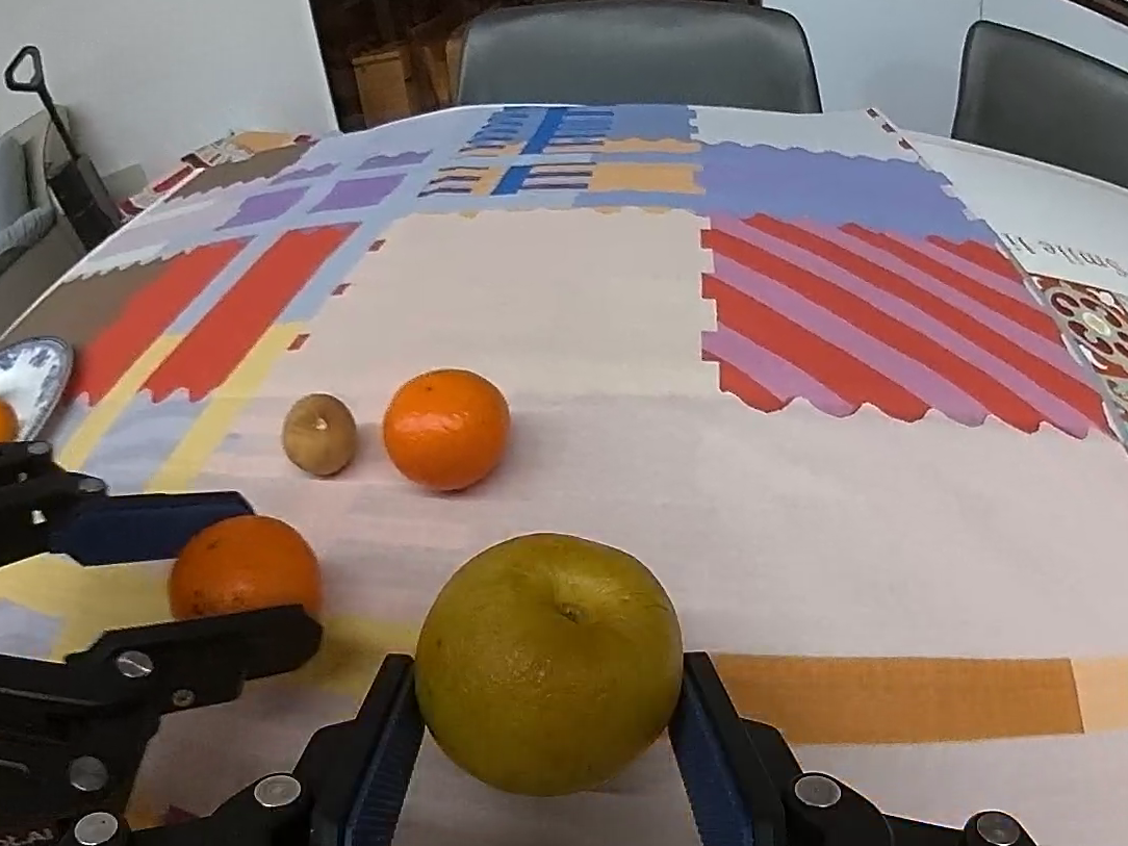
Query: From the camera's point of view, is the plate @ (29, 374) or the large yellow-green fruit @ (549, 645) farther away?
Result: plate
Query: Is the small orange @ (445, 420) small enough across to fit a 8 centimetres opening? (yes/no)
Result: yes
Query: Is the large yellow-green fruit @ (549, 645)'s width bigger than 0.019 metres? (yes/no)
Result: yes
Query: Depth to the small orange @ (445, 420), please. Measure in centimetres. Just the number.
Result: 18.6
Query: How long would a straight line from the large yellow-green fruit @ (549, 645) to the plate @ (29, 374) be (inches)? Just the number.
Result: 16.2
